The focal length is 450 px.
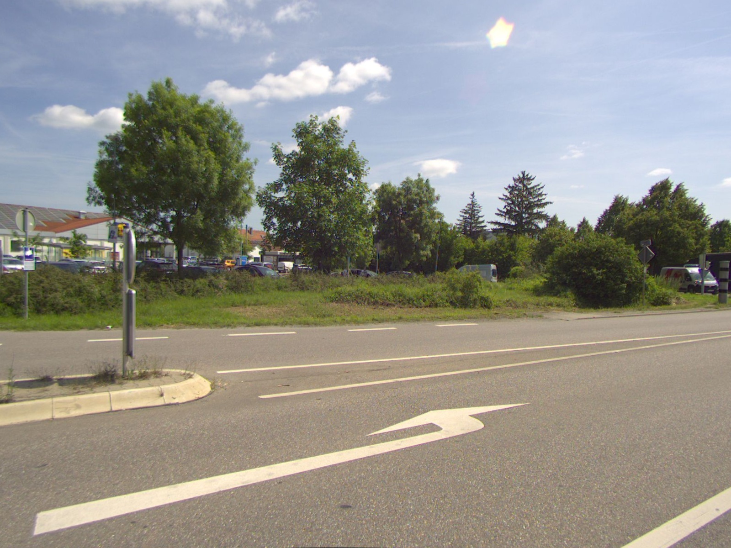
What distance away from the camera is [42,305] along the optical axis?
39.5 feet

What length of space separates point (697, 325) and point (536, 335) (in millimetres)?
6728

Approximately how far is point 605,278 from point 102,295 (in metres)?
26.9

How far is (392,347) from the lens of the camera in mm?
8816

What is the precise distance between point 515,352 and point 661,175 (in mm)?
42789

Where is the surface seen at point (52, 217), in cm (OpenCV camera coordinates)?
(-4720, -825, 6539)

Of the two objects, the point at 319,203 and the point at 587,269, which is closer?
the point at 319,203

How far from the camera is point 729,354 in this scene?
30.2 feet

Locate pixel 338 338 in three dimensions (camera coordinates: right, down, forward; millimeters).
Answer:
(-606, 1375, 9929)

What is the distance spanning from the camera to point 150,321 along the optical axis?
1174 centimetres

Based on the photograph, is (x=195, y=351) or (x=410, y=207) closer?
(x=195, y=351)

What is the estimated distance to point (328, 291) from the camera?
60.2 ft

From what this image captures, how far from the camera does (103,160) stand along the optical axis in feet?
55.5

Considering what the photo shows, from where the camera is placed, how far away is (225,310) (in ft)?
47.6

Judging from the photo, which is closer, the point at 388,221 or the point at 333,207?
the point at 333,207

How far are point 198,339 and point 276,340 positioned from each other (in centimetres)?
165

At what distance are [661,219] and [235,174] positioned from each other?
125 ft

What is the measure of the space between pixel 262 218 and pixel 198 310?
11231 millimetres

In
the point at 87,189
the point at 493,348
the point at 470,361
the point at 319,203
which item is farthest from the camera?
the point at 319,203

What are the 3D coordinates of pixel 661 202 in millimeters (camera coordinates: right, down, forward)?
(26207, -6072, 41615)

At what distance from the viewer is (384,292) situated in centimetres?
1981

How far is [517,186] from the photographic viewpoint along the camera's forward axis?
247 ft

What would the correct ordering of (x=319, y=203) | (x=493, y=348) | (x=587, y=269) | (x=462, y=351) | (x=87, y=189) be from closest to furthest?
(x=462, y=351), (x=493, y=348), (x=87, y=189), (x=319, y=203), (x=587, y=269)
